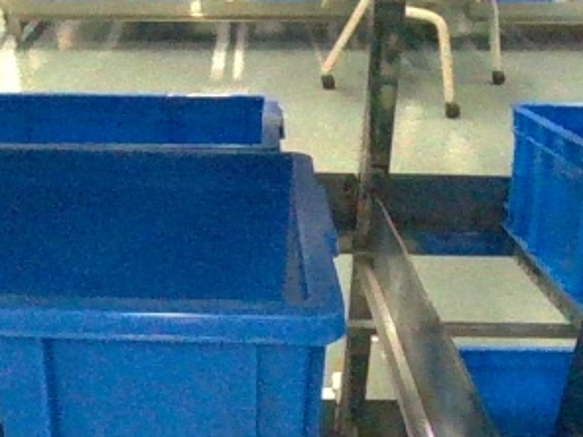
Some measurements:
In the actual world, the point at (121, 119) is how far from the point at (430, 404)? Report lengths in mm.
555 millimeters.
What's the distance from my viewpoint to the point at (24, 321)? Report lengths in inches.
13.7 inches.
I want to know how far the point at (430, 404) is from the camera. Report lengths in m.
0.643 meters.
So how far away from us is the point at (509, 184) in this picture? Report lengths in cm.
106.2 centimeters.
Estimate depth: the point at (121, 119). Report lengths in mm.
998 millimeters.
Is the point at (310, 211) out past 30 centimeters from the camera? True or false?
True.
